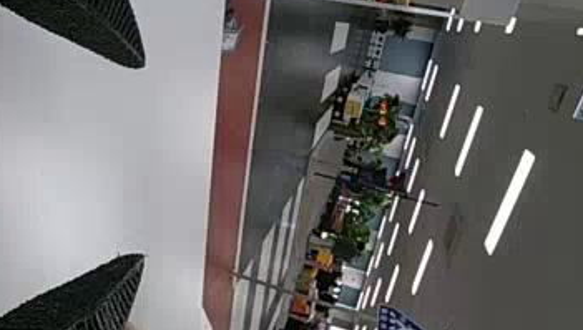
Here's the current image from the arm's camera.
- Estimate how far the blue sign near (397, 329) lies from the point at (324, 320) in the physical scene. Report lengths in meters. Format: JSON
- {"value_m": 6.41}
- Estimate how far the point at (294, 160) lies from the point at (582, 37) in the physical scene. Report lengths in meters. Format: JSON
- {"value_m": 3.64}
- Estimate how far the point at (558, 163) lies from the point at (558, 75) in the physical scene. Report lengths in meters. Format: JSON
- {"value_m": 1.01}
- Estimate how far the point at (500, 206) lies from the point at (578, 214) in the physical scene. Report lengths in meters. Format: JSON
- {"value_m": 1.39}
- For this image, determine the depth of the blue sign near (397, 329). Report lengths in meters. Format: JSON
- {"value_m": 3.29}
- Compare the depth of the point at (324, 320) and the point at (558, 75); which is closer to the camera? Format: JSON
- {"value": "point at (558, 75)"}
